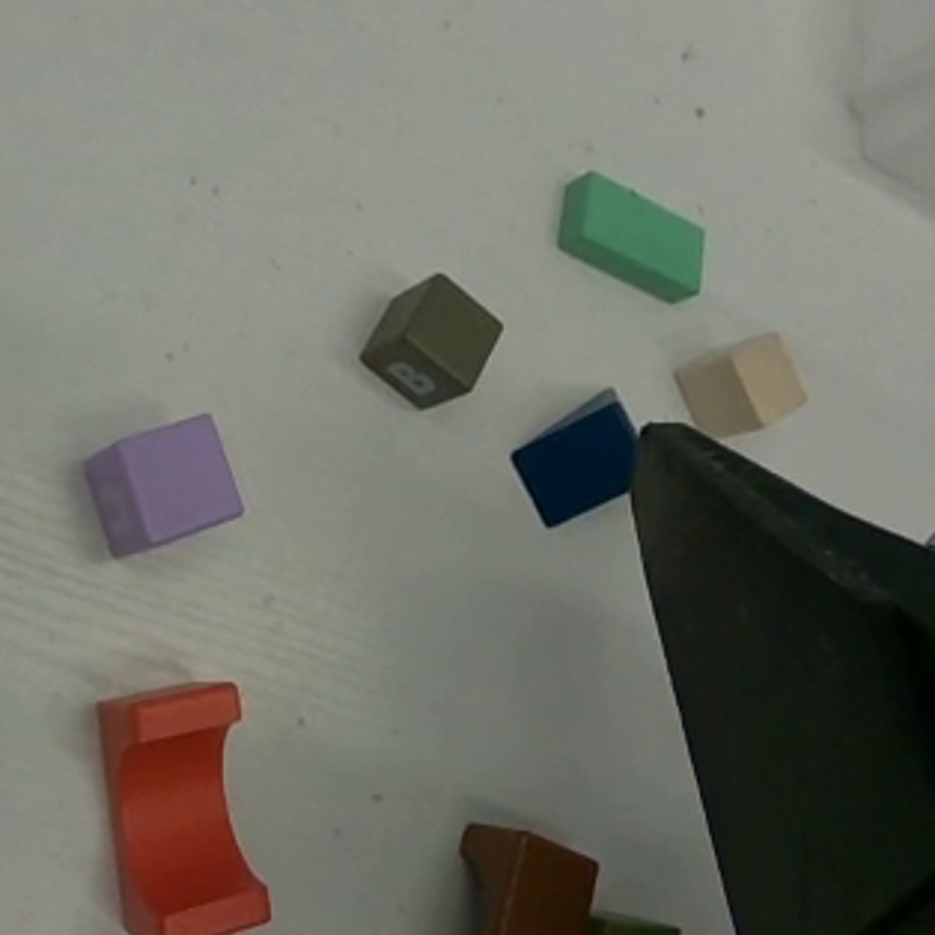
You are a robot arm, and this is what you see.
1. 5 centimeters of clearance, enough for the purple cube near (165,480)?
Yep.
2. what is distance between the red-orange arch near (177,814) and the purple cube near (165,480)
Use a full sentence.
distance from the red-orange arch near (177,814) to the purple cube near (165,480) is roughly 8.7 centimeters
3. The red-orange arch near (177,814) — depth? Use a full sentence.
Relative to the camera, the red-orange arch near (177,814) sits at a depth of 30.1 centimeters.
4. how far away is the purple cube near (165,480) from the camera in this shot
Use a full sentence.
The distance between the lens and the purple cube near (165,480) is 30.7 centimeters.
